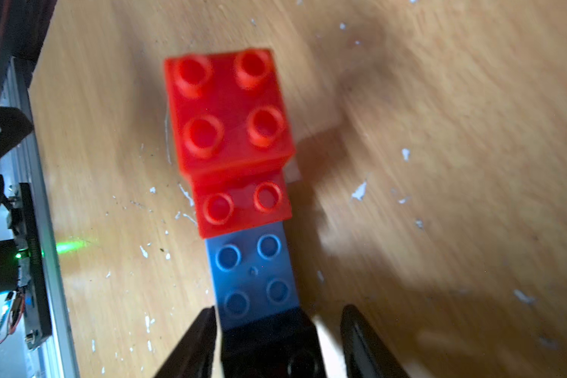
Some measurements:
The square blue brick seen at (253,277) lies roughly 1.8 cm from the fingertips.
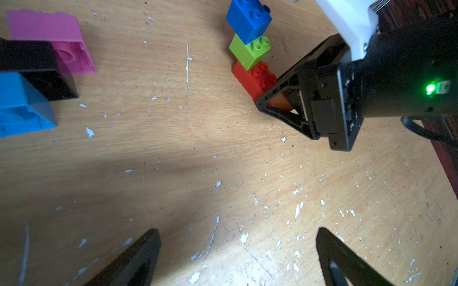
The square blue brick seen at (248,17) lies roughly 16.6 cm from the fingertips.
